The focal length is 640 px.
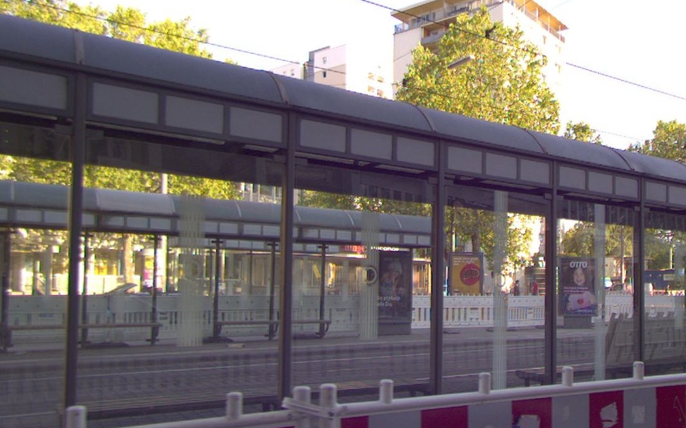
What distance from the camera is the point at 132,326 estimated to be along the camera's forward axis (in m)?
14.3

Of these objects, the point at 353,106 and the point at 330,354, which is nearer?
the point at 353,106

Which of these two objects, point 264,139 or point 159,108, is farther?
point 264,139

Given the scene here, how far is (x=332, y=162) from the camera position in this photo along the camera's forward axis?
22.4 ft

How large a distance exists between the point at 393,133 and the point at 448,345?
9.93 m

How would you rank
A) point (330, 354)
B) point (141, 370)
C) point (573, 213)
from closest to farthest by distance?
1. point (573, 213)
2. point (141, 370)
3. point (330, 354)

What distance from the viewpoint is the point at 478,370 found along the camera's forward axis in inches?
407

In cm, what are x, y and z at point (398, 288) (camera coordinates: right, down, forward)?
(151, 193, 1710)

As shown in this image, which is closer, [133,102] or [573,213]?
[133,102]

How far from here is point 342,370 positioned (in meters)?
10.4

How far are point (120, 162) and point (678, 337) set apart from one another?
6750mm

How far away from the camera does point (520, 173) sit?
5.95 m

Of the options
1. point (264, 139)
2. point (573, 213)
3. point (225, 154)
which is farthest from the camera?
point (573, 213)

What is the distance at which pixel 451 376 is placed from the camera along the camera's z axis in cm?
952

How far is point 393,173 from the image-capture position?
717 cm

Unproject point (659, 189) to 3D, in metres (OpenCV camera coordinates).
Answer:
(3.62, -0.29, 6.92)

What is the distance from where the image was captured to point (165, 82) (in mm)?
4516

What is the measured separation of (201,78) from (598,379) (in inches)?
183

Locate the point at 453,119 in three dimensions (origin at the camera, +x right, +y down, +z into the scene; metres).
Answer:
(1.03, -0.84, 5.86)

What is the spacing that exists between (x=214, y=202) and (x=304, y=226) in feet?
6.39

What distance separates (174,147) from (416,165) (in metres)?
2.26

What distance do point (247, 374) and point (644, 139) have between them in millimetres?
67162

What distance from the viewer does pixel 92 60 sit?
4.43 metres
